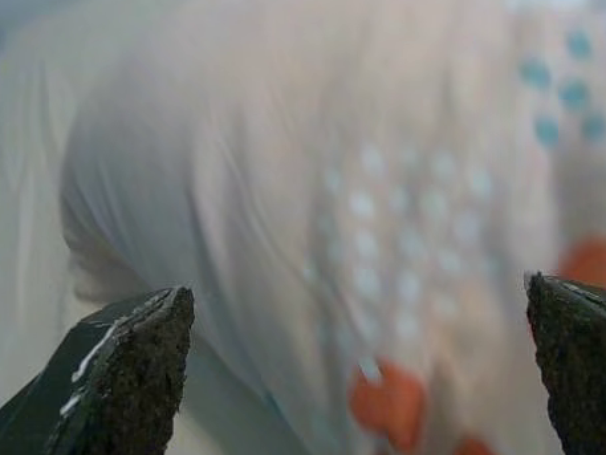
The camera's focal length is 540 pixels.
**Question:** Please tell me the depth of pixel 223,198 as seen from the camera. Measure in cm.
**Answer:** 20.6cm

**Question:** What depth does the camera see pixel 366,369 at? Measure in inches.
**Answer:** 6.7in

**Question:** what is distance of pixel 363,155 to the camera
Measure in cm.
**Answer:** 17.3cm

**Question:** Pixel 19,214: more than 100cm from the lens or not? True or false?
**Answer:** false

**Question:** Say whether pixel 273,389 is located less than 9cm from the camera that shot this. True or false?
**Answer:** false

